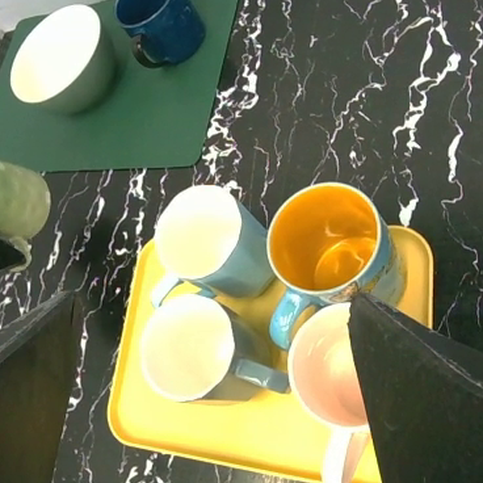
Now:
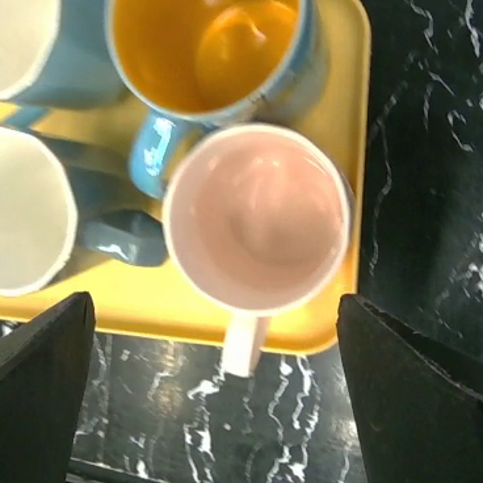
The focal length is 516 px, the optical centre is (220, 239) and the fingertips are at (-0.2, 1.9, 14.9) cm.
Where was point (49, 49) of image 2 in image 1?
[229, 252]
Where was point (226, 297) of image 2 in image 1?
[328, 416]
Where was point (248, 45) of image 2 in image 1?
[349, 263]
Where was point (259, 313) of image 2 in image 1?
[353, 429]
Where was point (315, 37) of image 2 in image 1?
[390, 253]
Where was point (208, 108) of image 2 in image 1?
[322, 289]
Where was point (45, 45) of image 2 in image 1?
[227, 250]
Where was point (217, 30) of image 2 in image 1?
[330, 252]
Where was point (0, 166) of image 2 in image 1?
[189, 317]
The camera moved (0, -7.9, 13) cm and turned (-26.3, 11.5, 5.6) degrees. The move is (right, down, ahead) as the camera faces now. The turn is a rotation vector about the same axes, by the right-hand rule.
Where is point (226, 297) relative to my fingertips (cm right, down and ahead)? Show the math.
Match in image 1: (328, 416)
Lens distortion: small
Without the rotation = (328, 416) rotated by (26.3, -11.5, -5.6) degrees = (223, 165)
Parallax in y = 165 - 297 = -132 px
Pixels from centre = 165 - 239 = -74 px
Depth = (focal length * move down - pixels from centre * move ahead) / parallax = (516 * (-7.9) - (-74) * 13) / (-132) = (-4076.4 - (-962)) / (-132) = -3114.4 / (-132) = 23.6 cm
Right of the camera = (x - centre x) * depth / focal length = (226 - 220) * 23.6 / 516 = 0.3 cm
Down from the camera = (y - centre y) * depth / focal length = (297 - 239) * 23.6 / 516 = 2.7 cm
Offset = (right, down, depth) - fingertips = (0.3, 2.7, 23.6) - (-0.2, 1.9, 14.9) = (0.5, 0.8, 8.7) cm
Is that point where the fingertips would close? no
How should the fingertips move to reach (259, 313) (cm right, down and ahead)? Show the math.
Match in image 1: (353, 429)
Lens distortion: small
Without the rotation = (353, 429) rotated by (26.3, -11.5, -5.6) degrees = (246, 174)
Parallax in y = 174 - 313 = -139 px
Pixels from centre = 174 - 239 = -65 px
Depth = (focal length * move down - pixels from centre * move ahead) / parallax = (516 * (-7.9) - (-65) * 13) / (-139) = (-4076.4 - (-845)) / (-139) = -3231.4 / (-139) = 23.2 cm
Right of the camera = (x - centre x) * depth / focal length = (259 - 220) * 23.2 / 516 = 1.8 cm
Down from the camera = (y - centre y) * depth / focal length = (313 - 239) * 23.2 / 516 = 3.3 cm
Offset = (right, down, depth) - fingertips = (1.8, 3.3, 23.2) - (-0.2, 1.9, 14.9) = (2.0, 1.4, 8.3) cm
Is that point where the fingertips would close? no
